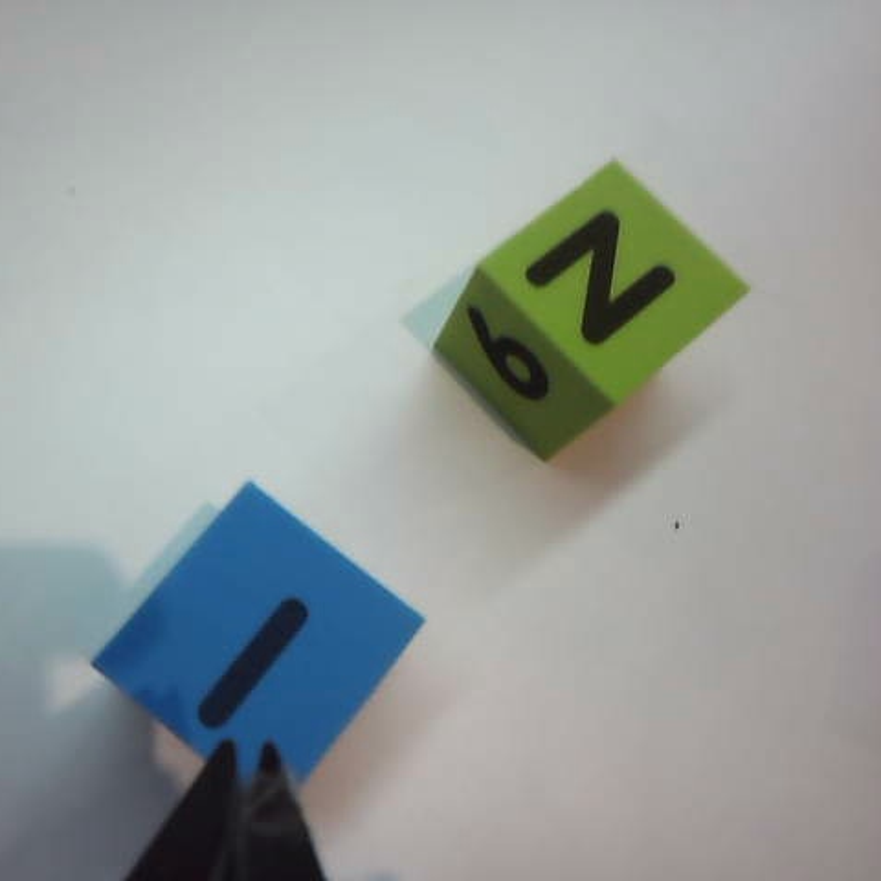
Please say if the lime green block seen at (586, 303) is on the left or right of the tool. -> Right
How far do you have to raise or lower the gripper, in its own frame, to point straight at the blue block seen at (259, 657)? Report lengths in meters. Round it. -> 0.04 m down
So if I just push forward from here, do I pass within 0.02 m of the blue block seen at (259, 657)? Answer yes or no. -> No
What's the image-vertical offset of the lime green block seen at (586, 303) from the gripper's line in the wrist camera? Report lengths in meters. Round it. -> 0.01 m up
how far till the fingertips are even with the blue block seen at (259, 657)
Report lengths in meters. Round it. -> 0.06 m
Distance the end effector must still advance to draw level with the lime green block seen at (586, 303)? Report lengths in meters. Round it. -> 0.13 m
